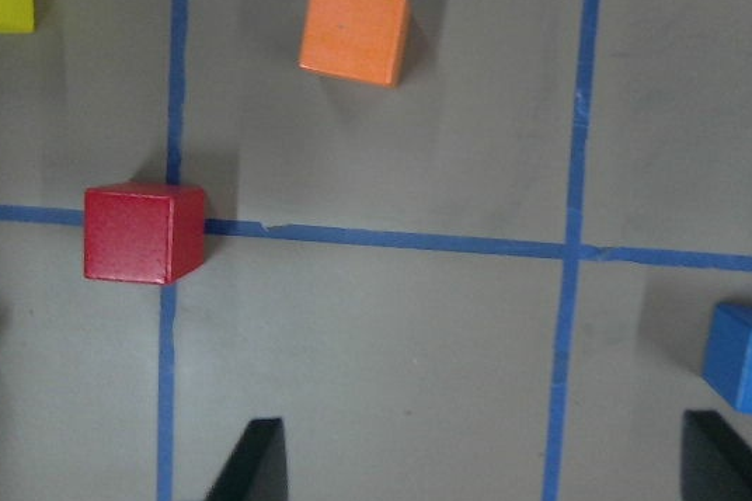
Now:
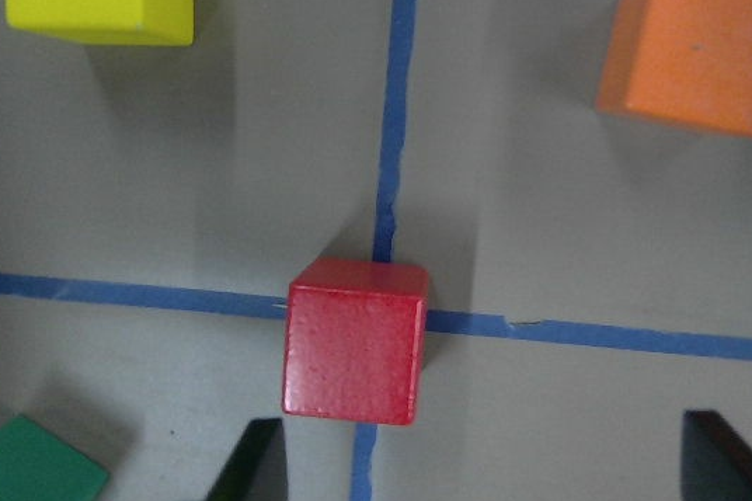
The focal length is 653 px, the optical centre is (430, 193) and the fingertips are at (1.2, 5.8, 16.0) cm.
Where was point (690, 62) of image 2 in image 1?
[338, 36]
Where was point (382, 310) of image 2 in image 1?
[146, 207]
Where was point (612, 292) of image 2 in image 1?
[335, 203]
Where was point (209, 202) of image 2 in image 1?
[50, 146]
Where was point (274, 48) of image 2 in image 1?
[91, 33]
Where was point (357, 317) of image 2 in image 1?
[130, 213]
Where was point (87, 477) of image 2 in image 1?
out of view
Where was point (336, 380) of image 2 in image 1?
[119, 256]
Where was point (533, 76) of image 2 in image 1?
[272, 49]
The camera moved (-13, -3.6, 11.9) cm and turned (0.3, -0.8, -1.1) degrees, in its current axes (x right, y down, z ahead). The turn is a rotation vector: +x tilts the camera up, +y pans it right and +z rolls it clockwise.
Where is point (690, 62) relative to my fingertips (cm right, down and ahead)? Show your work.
Match in image 1: (338, 36)
Lens distortion: small
Without the rotation = (338, 36) rotated by (-0.3, 0.8, 1.1) degrees = (350, 38)
Shift in x = 350 − 690 = -340 px
Pixels from centre = 350 − 430 = -80 px
Depth = (focal length × move right − pixels from centre × move ahead) ÷ shift = (653 × (-13) − (-80) × 11.9) ÷ (-340) = (-8489 − (-952)) ÷ (-340) = -7537 ÷ (-340) = 22.2 cm
Right of the camera = (x − centre x) × depth ÷ focal length = (690 − 430) × 22.2 ÷ 653 = 8.8 cm
Down from the camera = (y − centre y) × depth ÷ focal length = (62 − 193) × 22.2 ÷ 653 = -4.5 cm
Offset = (right, down, depth) − fingertips = (8.8, -4.5, 22.2) − (1.2, 5.8, 16.0) = (7.6, -10.3, 6.2) cm
Would closing now pinch that exact spot? no
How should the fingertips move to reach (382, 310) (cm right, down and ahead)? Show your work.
Match in image 1: (146, 207)
Lens distortion: small
Without the rotation = (146, 207) rotated by (-0.3, 0.8, 1.1) degrees = (157, 205)
Shift in x = 157 − 382 = -225 px
Pixels from centre = 157 − 430 = -273 px
Depth = (focal length × move right − pixels from centre × move ahead) ÷ shift = (653 × (-13) − (-273) × 11.9) ÷ (-225) = (-8489 − (-3248.7)) ÷ (-225) = -5240.3 ÷ (-225) = 23.3 cm
Right of the camera = (x − centre x) × depth ÷ focal length = (382 − 430) × 23.3 ÷ 653 = -1.7 cm
Down from the camera = (y − centre y) × depth ÷ focal length = (310 − 193) × 23.3 ÷ 653 = 4.2 cm
Offset = (right, down, depth) − fingertips = (-1.7, 4.2, 23.3) − (1.2, 5.8, 16.0) = (-2.9, -1.6, 7.3) cm
Would closing now pinch that exact spot? no
